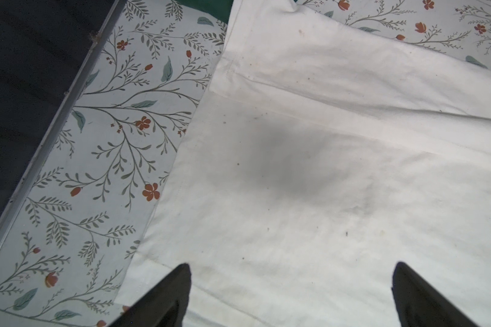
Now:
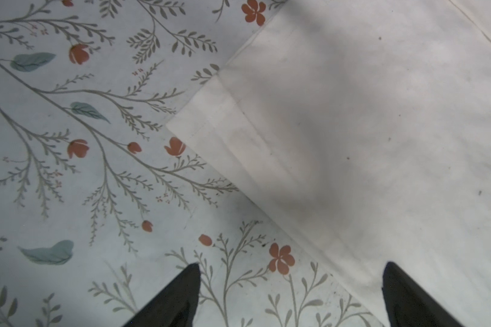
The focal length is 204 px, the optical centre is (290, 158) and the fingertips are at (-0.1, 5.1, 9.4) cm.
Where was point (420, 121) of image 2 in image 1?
[285, 205]
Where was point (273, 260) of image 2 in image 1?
out of view
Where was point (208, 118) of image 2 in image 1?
[141, 280]
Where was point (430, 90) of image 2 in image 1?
[284, 180]
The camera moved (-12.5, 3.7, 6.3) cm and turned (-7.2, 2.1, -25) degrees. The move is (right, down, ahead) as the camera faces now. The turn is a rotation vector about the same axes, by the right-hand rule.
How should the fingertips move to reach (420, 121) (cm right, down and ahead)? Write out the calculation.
Match in image 1: (285, 205)
Lens distortion: small
Without the rotation = (285, 205) rotated by (7.2, -2.1, 25) degrees = (264, 172)
Disparity in x = 264 − 420 = -156 px
Pixels from centre = 264 − 290 = -26 px
Depth = (focal length × move right − pixels from centre × move ahead) ÷ disparity = (204 × (-12.5) − (-26) × 6.3) ÷ (-156) = (-2550 − (-163.8)) ÷ (-156) = -2386.2 ÷ (-156) = 15.3 cm
Right of the camera ≈ 9.8 cm
Down from the camera ≈ -2.6 cm
From the fingertips = (right, down, depth) − fingertips = (9.8, -2.6, 15.3) − (-0.1, 5.1, 9.4) = (9.9, -7.7, 5.9) cm
Would closing now pinch that exact spot? no
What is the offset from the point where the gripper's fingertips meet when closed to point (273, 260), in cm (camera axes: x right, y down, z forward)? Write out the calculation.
Match in image 1: out of view, so can't triangulate
Depth ≈ 13.7 cm
Right of the camera ≈ -1.2 cm
Down from the camera ≈ 6.4 cm
From the fingertips = (right, down, depth) − fingertips = (-1.2, 6.4, 13.7) − (-0.1, 5.1, 9.4) = (-1.1, 1.3, 4.3) cm
Would closing now pinch that exact spot? no
